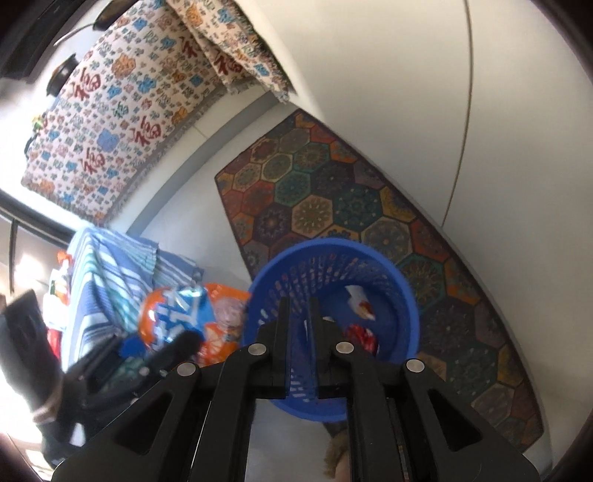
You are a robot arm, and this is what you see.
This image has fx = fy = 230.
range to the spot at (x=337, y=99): 417 mm.
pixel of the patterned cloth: (x=130, y=111)
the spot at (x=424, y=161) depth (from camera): 312 mm.
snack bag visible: True.
